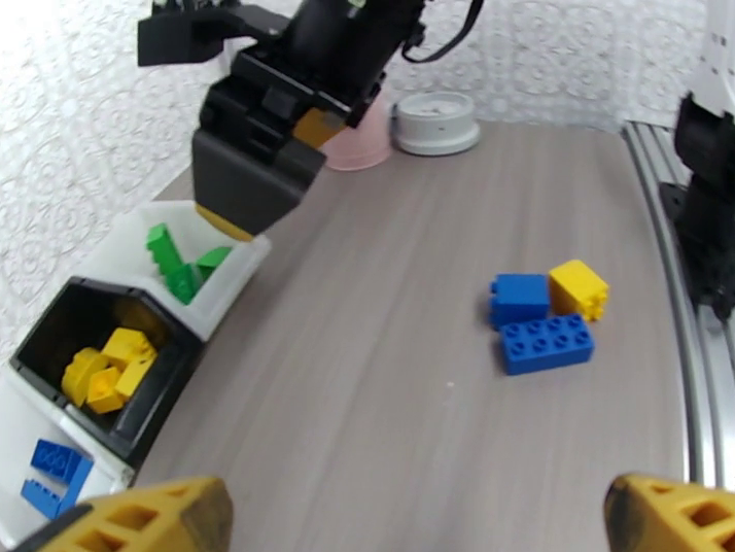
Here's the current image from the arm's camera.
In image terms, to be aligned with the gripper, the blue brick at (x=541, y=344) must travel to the left.
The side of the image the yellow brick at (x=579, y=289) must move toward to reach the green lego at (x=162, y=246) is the left.
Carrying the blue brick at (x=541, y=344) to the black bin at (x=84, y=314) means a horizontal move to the left in the frame.
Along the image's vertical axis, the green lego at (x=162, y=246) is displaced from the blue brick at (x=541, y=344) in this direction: up.
